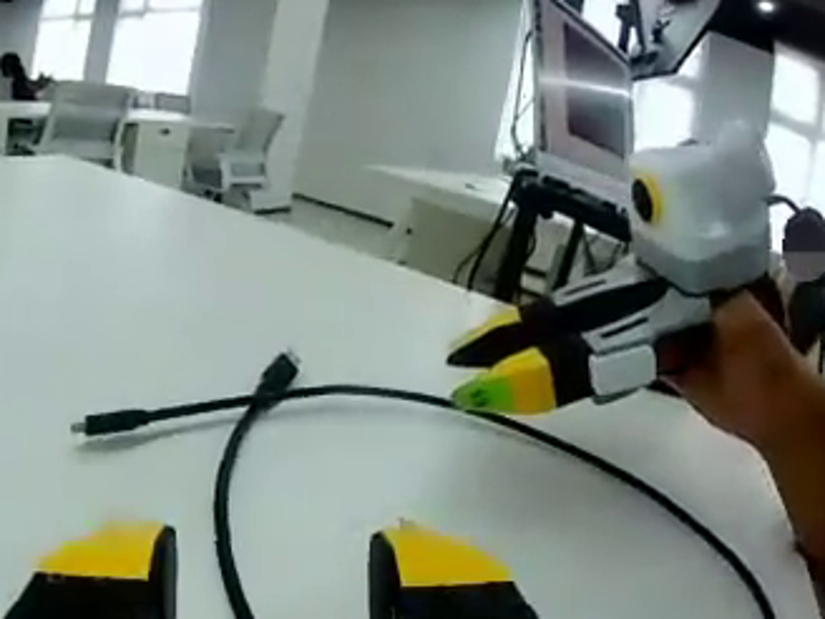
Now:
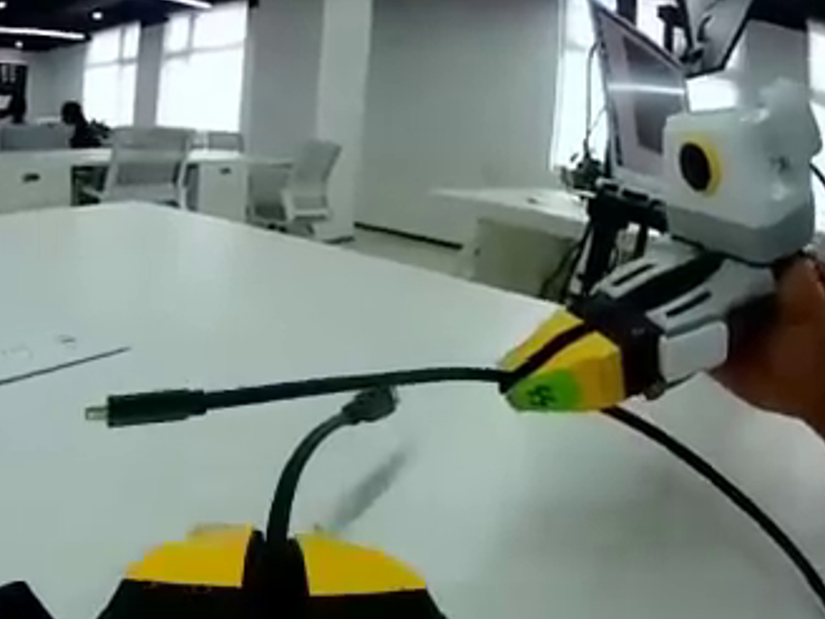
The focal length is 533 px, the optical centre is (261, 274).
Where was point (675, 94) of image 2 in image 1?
[619, 95]
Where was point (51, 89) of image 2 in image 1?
[3, 40]
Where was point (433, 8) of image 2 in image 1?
out of view
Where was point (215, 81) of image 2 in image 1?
[167, 43]
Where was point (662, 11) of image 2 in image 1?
[620, 10]
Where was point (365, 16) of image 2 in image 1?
out of view
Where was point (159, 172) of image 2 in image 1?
[97, 129]
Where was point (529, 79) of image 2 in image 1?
[483, 67]
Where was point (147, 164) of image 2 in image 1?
[85, 121]
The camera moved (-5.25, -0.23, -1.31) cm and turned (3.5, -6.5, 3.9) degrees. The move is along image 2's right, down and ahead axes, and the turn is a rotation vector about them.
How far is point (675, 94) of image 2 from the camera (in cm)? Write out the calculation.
Match in image 1: (619, 95)
Lens distortion: too large to triangulate
Estimated depth ≈ 60.7 cm
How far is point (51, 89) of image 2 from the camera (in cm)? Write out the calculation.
Match in image 1: (3, 40)
Lens distortion: too large to triangulate
Estimated depth ≈ 557.8 cm
